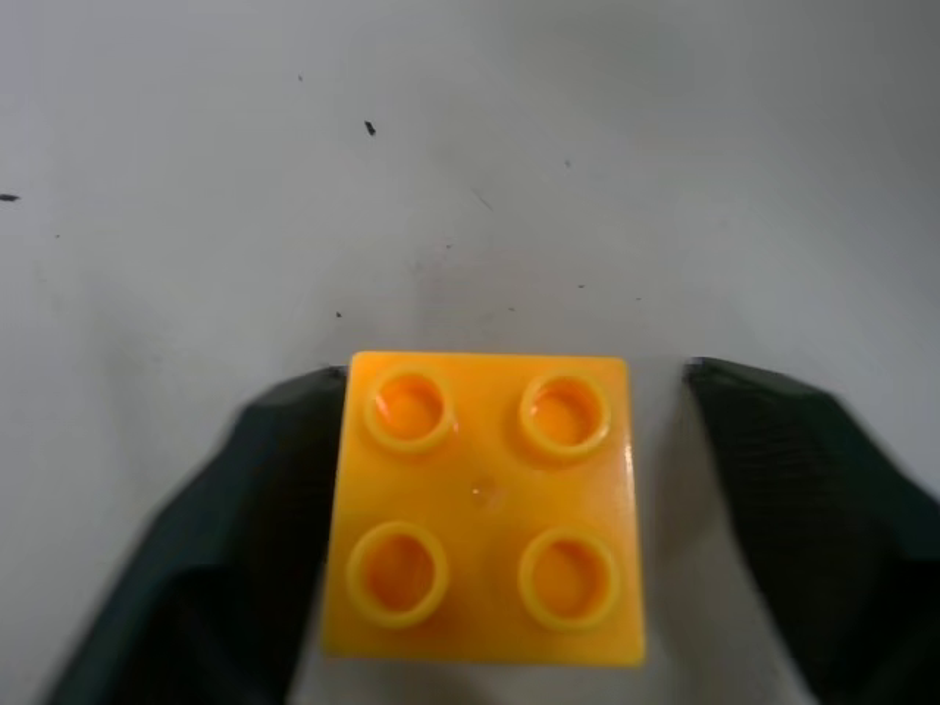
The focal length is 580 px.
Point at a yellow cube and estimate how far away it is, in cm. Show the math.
Location: (485, 544)
Edge pixels: (482, 660), (491, 356)
Size in the image = sqrt((491 - 482)**2 + (660 - 356)**2) = 304 px
Actual size ~ 3.5 cm
Distance from the camera = focal length * actual size / size in the image = 580 * 3.5 / 304 = 6.7 cm
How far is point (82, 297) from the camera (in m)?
0.10
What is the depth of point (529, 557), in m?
0.06
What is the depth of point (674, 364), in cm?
9.9
